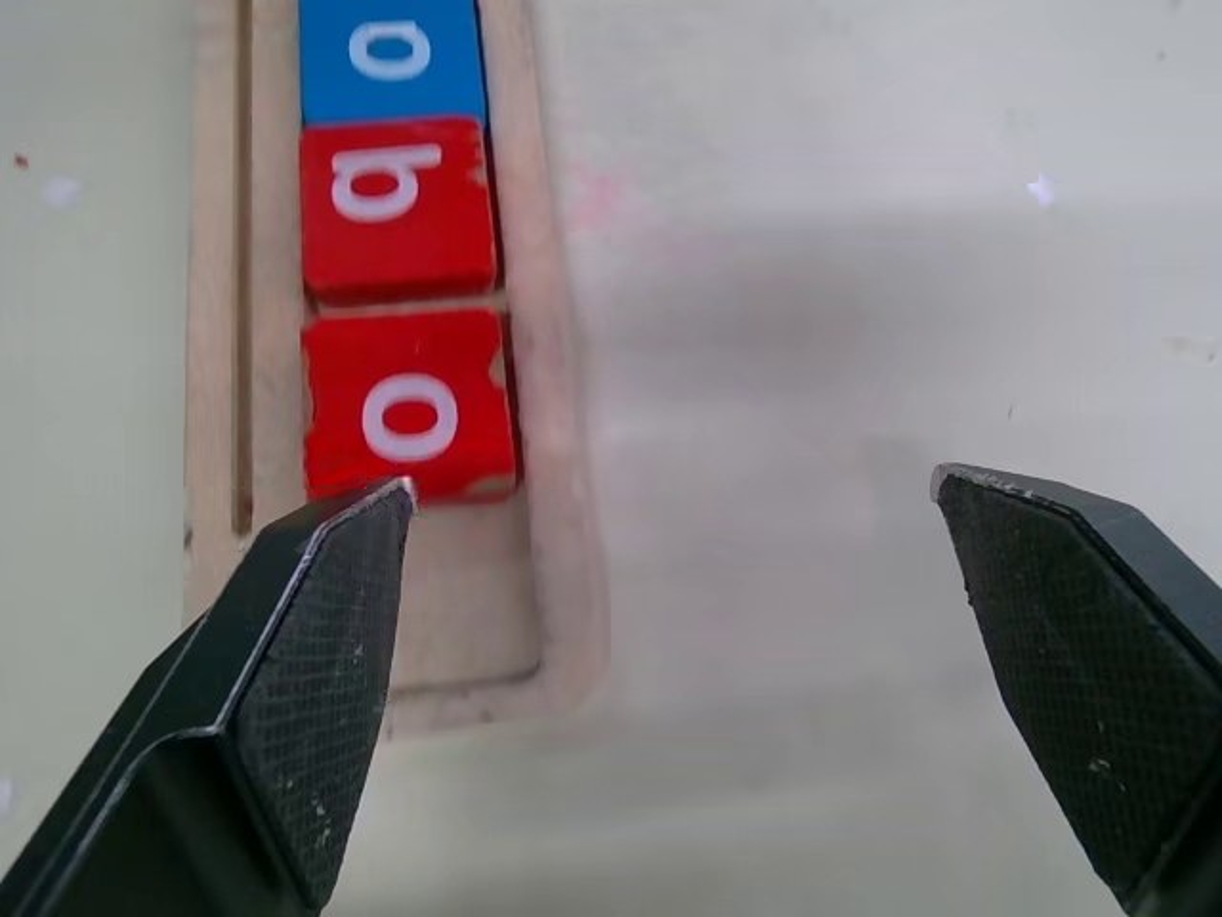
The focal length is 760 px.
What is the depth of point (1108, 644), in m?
0.068
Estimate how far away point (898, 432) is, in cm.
13.0
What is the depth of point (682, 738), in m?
0.114
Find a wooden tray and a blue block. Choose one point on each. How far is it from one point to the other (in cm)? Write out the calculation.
Wooden tray: at (503, 616), depth ≈ 11.5 cm
Blue block: at (379, 58), depth ≈ 13.4 cm
Offset in the image plane ≈ 9.9 cm
Depth offset = 13.4 - 11.5 = 1.9 cm
Straight-line distance = √(offset in the image plane² + depth offset²) = √(9.9² + 1.9²) = 10.1 cm
